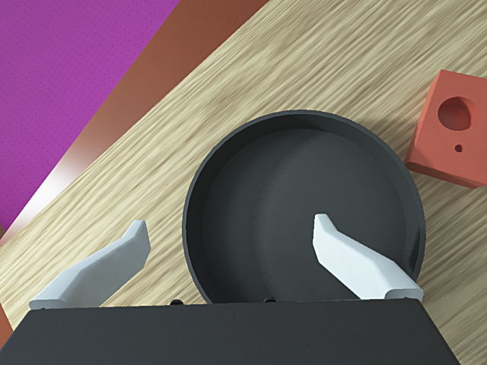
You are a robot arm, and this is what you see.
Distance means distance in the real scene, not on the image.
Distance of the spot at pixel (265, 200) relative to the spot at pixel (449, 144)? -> about 4.7 inches
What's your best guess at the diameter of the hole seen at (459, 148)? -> about 0.2 inches
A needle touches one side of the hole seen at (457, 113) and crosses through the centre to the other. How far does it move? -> about 0.9 inches
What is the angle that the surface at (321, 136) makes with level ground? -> about 0°
